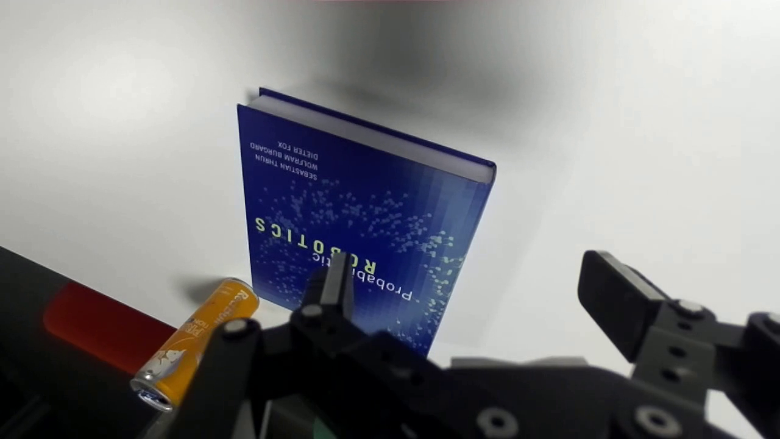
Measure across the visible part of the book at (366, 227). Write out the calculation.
Physical size ≈ 20.2 cm
Edges: (243, 185), (463, 260)
Apparent size = √((463 - 243)² + (260 - 185)²) = 232 px
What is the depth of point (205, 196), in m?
0.460
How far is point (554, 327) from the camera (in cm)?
38.0
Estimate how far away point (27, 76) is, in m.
0.457
